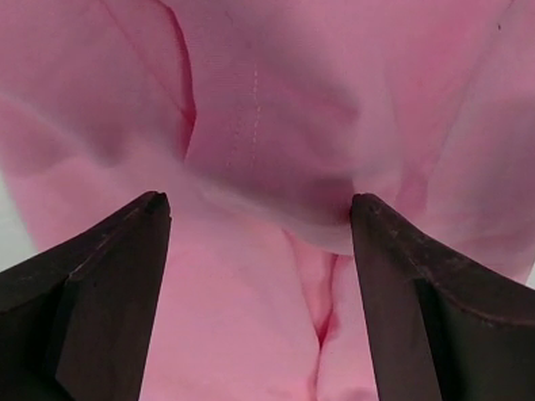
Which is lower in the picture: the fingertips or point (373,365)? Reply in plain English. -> In the picture, point (373,365) appears lower than the fingertips.
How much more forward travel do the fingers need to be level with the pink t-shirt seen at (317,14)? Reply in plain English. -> Along where the gripper points, the separation between its tips and the pink t-shirt seen at (317,14) is 1.8 inches.
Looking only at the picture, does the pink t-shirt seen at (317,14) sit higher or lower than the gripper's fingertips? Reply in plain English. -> The pink t-shirt seen at (317,14) is higher in the picture.
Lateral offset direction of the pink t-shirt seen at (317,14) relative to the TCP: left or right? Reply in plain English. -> Compared with the jaws, the pink t-shirt seen at (317,14) is off to the right.
